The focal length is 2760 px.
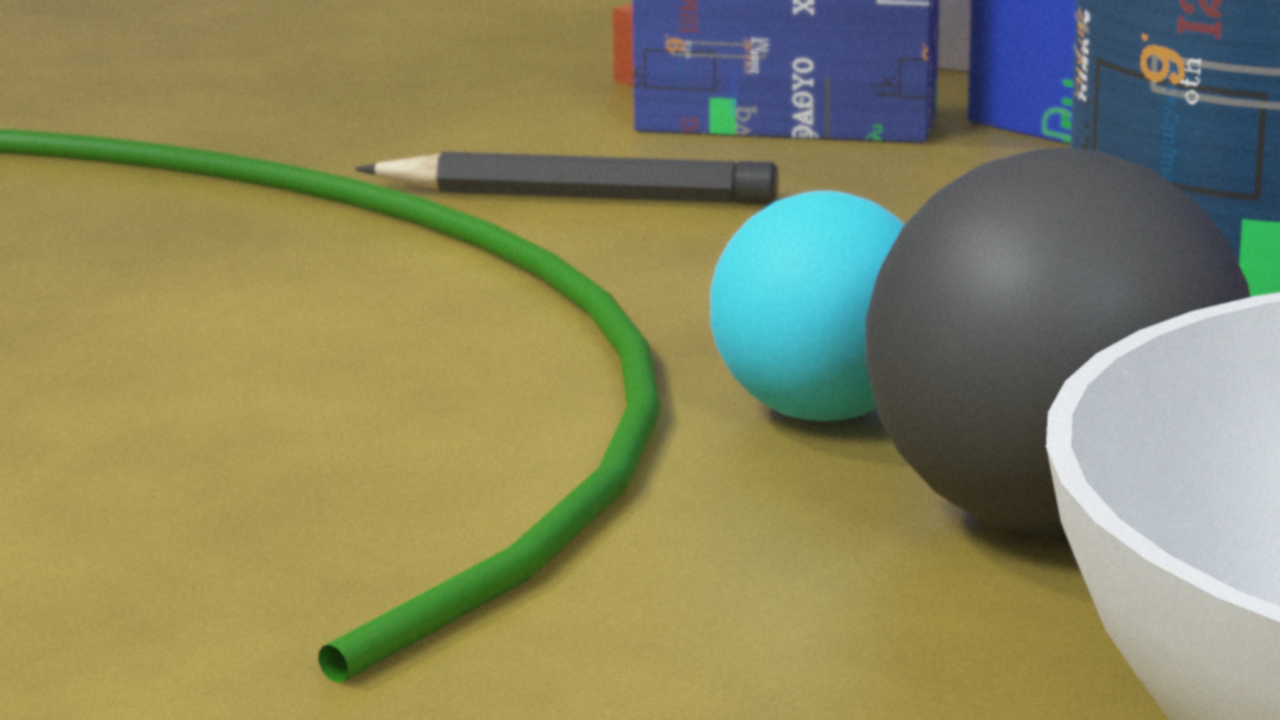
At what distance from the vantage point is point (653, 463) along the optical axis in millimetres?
466

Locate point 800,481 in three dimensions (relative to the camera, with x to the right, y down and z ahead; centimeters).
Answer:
(2.7, 2.0, 45.8)

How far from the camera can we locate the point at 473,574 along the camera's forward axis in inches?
16.22

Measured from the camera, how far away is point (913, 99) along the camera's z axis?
643 mm

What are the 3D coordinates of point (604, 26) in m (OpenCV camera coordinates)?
(-0.010, -0.092, 0.760)

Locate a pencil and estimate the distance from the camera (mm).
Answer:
(587, 177), 604 mm

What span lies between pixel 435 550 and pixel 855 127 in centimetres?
24.4

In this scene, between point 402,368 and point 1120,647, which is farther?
point 402,368

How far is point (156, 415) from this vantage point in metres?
0.49

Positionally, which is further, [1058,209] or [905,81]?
[905,81]

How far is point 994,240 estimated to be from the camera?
40.8 centimetres

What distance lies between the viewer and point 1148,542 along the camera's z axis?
1.036 ft

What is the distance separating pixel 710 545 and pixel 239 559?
0.07 metres

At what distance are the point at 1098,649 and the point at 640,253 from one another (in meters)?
0.20

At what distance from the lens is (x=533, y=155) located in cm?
61.0

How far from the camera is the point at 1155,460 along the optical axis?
378 mm

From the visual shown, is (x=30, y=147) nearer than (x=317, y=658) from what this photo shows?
No

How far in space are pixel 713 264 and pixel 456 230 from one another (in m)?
0.06
